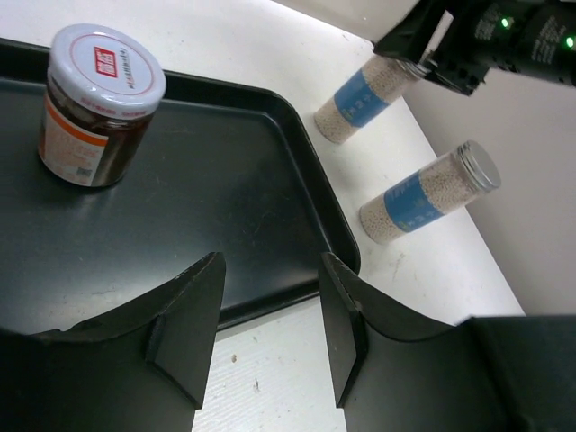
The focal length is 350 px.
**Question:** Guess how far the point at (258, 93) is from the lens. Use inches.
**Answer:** About 15.7 in.

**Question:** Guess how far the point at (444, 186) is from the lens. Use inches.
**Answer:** About 14.2 in.

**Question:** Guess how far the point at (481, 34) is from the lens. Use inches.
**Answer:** About 12.1 in.

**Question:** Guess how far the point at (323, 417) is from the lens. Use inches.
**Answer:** About 11.5 in.

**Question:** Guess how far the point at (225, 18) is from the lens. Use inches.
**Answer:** About 18.3 in.

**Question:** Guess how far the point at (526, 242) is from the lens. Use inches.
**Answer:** About 25.4 in.

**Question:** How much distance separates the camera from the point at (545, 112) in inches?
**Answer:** About 23.7 in.

